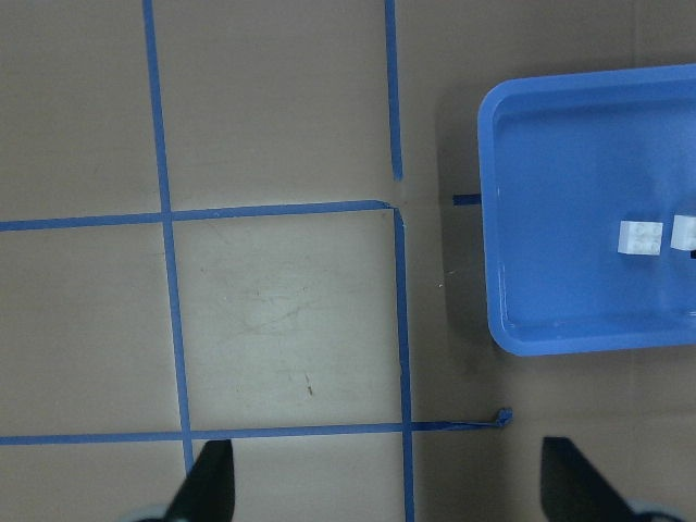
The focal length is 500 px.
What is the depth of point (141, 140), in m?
0.517
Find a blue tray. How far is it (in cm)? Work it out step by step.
Position in the image: (585, 152)
Endpoints: (585, 74), (600, 349)
Size in pixels = √((600 − 585)² + (349 − 74)²) = 275 px
Physical size ≈ 26.5 cm
Depth = focal length × physical size / size in pixels = 500 × 26.5 / 275 = 48.2 cm
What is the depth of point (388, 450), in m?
0.546
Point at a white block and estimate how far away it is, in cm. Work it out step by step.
Position in the image: (638, 236)
Endpoints: (639, 253), (640, 221)
Size in pixels = √((640 − 639)² + (253 − 221)²) = 32 px
Physical size ≈ 3.1 cm
Depth = focal length × physical size / size in pixels = 500 × 3.1 / 32 = 48.4 cm
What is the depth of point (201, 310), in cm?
53.5
